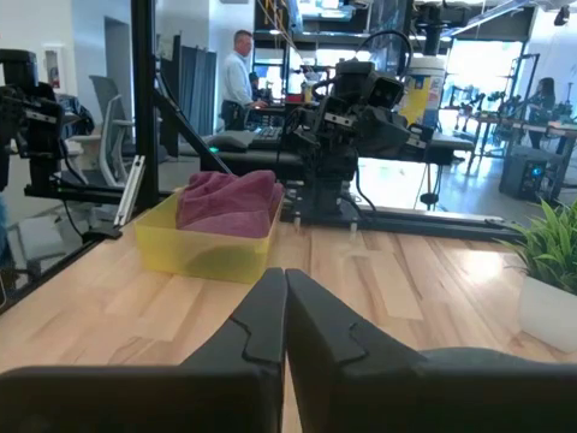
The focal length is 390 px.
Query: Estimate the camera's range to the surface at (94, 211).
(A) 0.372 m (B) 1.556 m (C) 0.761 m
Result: (C)
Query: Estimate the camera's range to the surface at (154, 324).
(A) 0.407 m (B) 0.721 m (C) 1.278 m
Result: (A)
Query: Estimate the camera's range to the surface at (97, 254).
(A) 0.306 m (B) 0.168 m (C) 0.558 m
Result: (C)
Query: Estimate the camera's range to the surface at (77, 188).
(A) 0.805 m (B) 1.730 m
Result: (A)
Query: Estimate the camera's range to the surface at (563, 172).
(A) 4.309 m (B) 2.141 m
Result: (A)
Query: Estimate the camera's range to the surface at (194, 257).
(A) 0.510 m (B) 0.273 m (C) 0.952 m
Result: (A)
